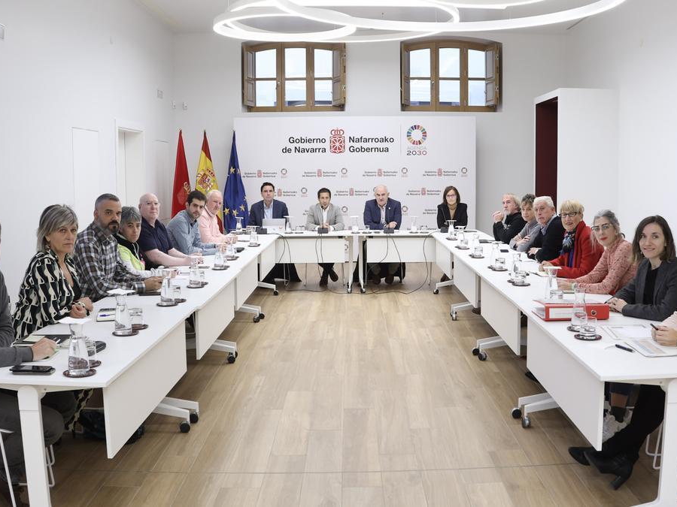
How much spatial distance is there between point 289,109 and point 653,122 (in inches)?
214

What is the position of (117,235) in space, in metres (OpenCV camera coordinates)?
(-1.64, -0.13, 5.14)

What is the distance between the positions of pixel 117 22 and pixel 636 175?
21.7 ft

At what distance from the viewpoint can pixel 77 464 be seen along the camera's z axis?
3.51 m

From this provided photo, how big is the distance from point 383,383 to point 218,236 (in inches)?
135

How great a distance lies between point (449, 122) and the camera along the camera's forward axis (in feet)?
34.1

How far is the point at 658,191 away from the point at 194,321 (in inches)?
230

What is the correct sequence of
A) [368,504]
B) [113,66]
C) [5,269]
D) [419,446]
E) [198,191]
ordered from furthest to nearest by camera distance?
1. [113,66]
2. [198,191]
3. [5,269]
4. [419,446]
5. [368,504]

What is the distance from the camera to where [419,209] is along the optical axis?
417 inches

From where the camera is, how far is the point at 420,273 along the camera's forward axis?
965 centimetres

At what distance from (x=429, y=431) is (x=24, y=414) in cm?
214

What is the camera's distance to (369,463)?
3.48m

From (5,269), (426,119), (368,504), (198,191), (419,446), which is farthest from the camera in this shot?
(426,119)

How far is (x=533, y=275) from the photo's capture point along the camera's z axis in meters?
5.15

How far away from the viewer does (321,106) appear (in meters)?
10.9

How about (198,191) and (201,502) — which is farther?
(198,191)

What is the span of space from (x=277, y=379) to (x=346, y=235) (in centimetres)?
351

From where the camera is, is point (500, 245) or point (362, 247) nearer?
point (500, 245)

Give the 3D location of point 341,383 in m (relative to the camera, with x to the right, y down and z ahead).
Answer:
(0.02, 0.91, 4.80)

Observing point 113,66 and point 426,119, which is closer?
point 113,66

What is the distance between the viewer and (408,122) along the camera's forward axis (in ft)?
34.2

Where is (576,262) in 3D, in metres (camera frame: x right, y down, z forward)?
(1.87, 0.07, 5.34)

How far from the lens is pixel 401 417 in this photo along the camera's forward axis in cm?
413
